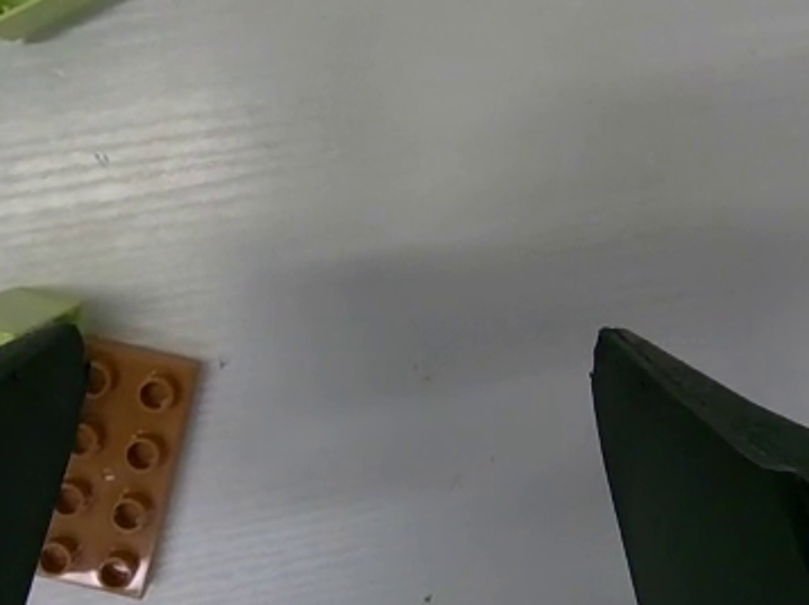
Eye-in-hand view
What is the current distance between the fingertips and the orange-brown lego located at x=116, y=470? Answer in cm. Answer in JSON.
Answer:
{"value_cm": 10.6}
